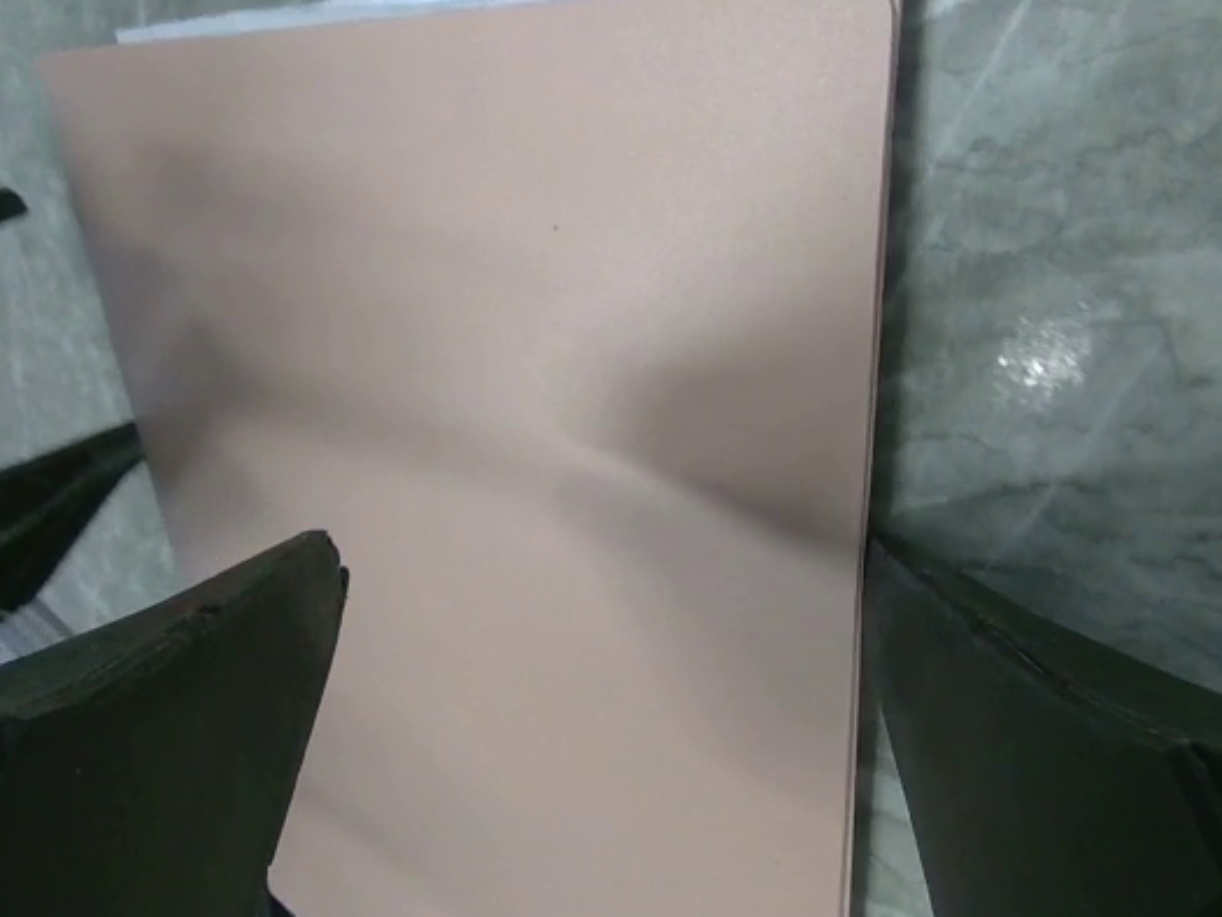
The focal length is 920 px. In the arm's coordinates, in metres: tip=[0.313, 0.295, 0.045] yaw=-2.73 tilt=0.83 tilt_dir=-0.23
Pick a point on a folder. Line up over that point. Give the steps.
Folder: pixel (489, 294)
Where the gripper would land: (690, 502)
Gap right in the image ≈ -0.048 m
Gap up in the image ≈ 0.031 m
Image right, in the arm's axes = (cos(yaw), sin(yaw)) = (cos(-2.73), sin(-2.73)) = (-0.916, -0.400)
Image up, in the arm's axes = (-sin(yaw), cos(yaw)) = (0.400, -0.916)
Move = gap right * image right + gap up * image up = -0.048 * (-0.916, -0.400) + 0.031 * (0.400, -0.916) = (0.056, -0.009) m
Target = tip + move = (0.313, 0.295) + (0.056, -0.009) = (0.369, 0.286) m
Length of the move = sqrt(0.056^2 + (-0.009)^2) = 0.057 m
Already lined up (within 0.02 m)? 0.057 >= 0.02, so no
